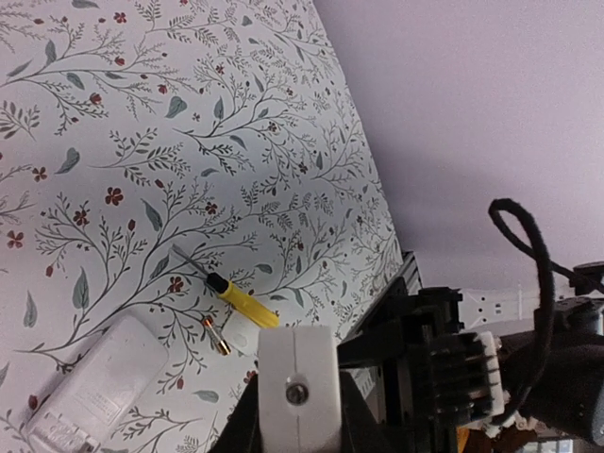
Figure out the depth difference between the spot at pixel (546, 239) and the closer white block at (297, 377)
Use a full sentence.
=> Compared with the white block at (297, 377), the spot at pixel (546, 239) is farther from the lens by 479 millimetres.
Figure out the depth difference between the spot at pixel (396, 260) and the closer spot at pixel (158, 184)
Use a full sentence.
=> Compared with the spot at pixel (158, 184), the spot at pixel (396, 260) is farther from the lens by 384 millimetres.
Figure out the depth difference between the spot at pixel (400, 128) and the closer spot at pixel (458, 83)
Use a full sentence.
=> Compared with the spot at pixel (458, 83), the spot at pixel (400, 128) is farther from the lens by 95 millimetres.
Depth reading at the spot at pixel (455, 163)? Use a full sentence.
=> The distance from the camera to the spot at pixel (455, 163) comes out to 627 millimetres.
If I'm looking through this camera, how far away is the spot at pixel (494, 181)? Use a full sentence.
=> The distance from the camera to the spot at pixel (494, 181) is 591 millimetres.
how far away is the white block at (297, 377) from the spot at pixel (546, 239)
Use a full sentence.
=> The Euclidean distance from the spot at pixel (546, 239) to the white block at (297, 377) measures 715 millimetres.
